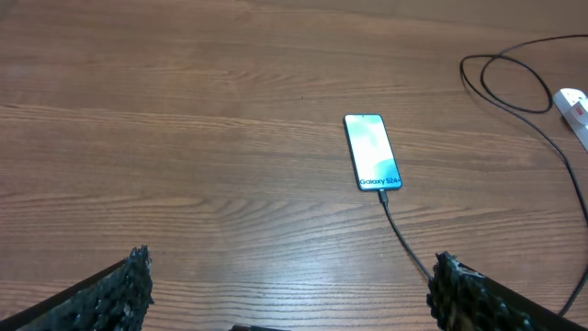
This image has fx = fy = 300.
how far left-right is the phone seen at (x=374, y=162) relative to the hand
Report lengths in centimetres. Right by 13.8 centimeters.
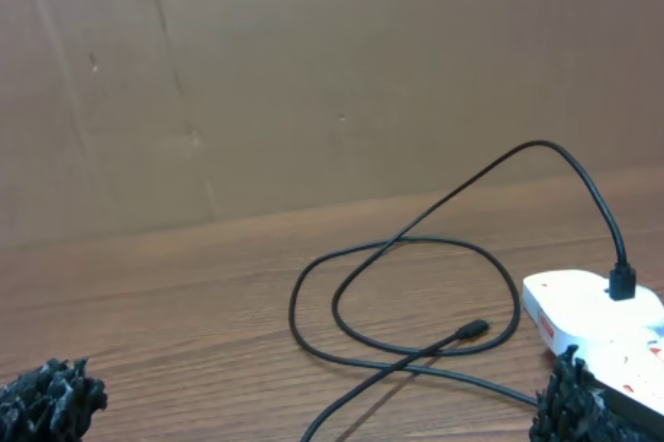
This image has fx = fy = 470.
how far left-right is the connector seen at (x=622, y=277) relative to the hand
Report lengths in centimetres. Right by 18.3 centimeters.
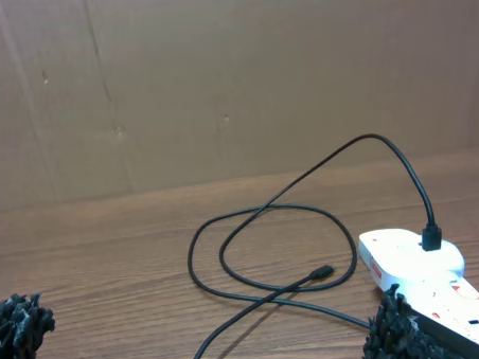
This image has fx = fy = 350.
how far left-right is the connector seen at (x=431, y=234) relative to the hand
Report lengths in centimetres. Right by 18.3 centimeters.
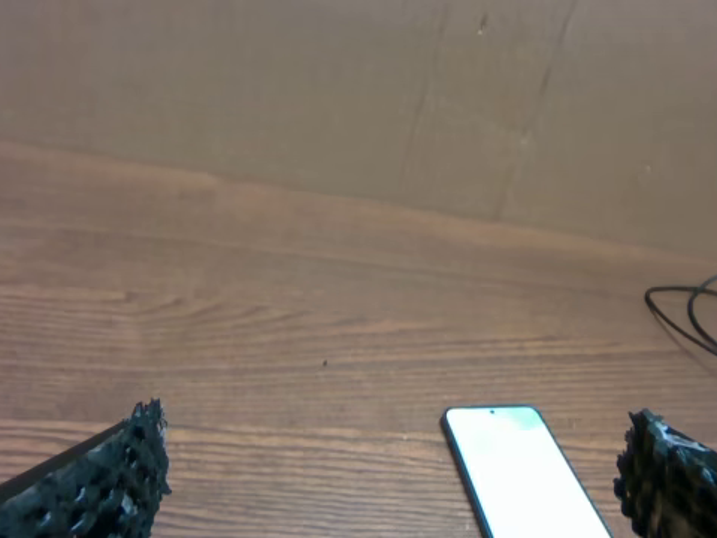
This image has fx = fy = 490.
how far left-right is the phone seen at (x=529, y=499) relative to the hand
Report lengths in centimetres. Right by 7.7 centimeters.
